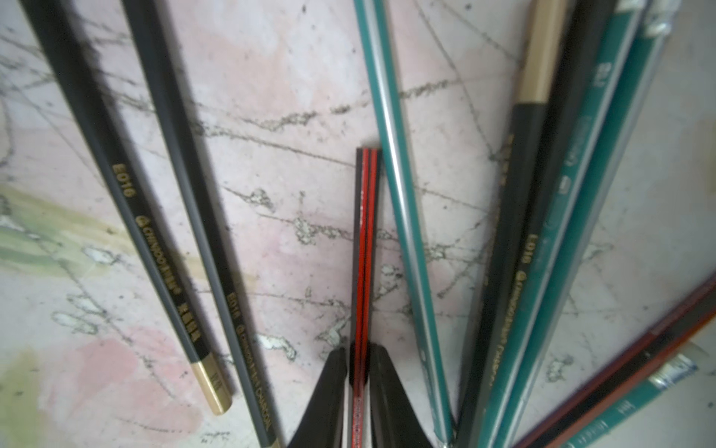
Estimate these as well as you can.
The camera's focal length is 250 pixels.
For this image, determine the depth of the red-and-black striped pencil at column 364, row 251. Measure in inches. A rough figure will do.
~3 in.
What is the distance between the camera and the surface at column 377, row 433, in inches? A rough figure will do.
~3 in.
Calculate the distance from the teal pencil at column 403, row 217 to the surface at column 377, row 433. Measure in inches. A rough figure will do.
~2 in.
